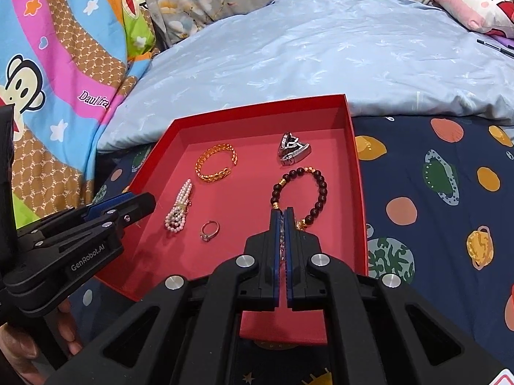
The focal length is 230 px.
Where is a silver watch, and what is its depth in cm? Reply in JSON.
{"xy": [293, 149], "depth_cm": 25.6}
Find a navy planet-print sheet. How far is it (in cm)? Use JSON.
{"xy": [446, 207], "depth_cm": 17.0}
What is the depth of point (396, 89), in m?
0.263
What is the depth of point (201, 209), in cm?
23.7
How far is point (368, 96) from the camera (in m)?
0.266
